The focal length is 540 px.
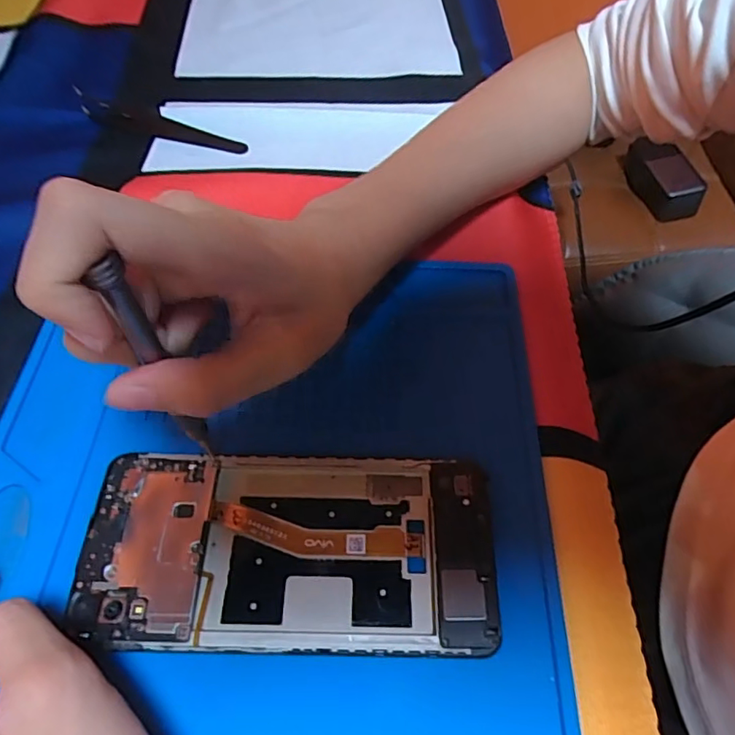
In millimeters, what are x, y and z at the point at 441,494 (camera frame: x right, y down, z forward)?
(29, 50, 212)

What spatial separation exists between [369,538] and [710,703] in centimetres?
21.4

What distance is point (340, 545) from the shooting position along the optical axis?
0.671 feet

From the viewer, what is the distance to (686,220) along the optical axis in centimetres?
74.2

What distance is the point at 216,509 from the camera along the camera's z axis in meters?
0.211

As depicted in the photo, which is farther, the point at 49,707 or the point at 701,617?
the point at 701,617

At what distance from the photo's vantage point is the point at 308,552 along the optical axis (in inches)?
8.01

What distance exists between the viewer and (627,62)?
0.956 feet

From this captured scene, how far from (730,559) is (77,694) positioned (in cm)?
30.9

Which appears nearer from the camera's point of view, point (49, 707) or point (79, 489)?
point (49, 707)

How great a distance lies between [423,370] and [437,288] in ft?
0.167

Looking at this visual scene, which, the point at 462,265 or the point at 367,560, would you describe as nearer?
the point at 367,560

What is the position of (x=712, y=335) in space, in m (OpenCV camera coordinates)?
(0.346, -0.032, 0.544)

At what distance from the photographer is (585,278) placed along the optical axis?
72.9 centimetres

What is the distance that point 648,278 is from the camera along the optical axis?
1.881 ft

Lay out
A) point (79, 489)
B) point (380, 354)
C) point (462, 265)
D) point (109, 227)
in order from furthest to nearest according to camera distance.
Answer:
1. point (462, 265)
2. point (380, 354)
3. point (79, 489)
4. point (109, 227)

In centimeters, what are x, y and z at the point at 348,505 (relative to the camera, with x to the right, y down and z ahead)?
(-0.8, 5.4, 21.3)

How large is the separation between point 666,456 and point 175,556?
30.5 centimetres

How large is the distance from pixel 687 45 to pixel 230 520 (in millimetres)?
302

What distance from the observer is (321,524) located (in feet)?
0.686

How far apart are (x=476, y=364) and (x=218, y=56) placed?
305 millimetres

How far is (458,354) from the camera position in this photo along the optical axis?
253 millimetres

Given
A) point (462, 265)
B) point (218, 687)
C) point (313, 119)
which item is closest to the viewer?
point (218, 687)
